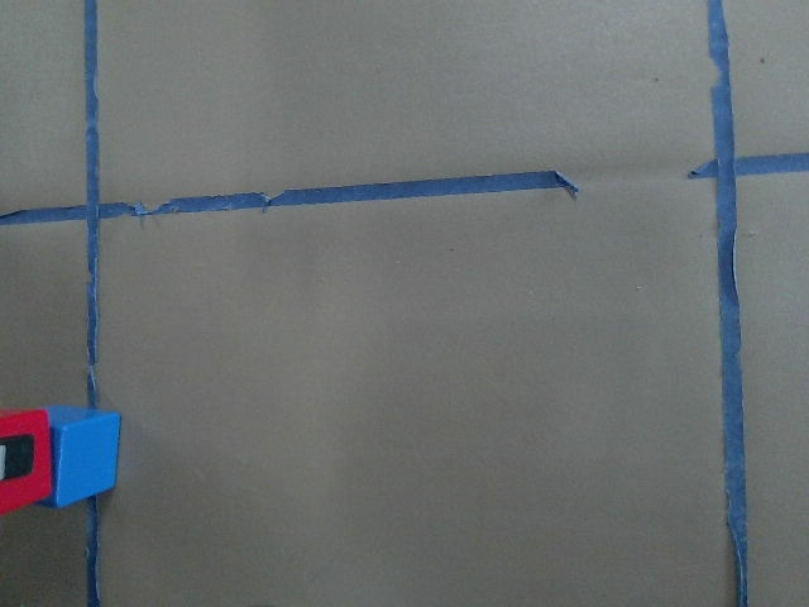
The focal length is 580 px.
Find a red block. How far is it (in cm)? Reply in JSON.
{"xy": [27, 479], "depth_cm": 31.9}
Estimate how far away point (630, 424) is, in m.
0.32
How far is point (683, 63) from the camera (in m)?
0.32
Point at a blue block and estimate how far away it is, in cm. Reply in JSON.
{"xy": [85, 433], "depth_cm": 35.7}
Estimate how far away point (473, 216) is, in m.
0.34
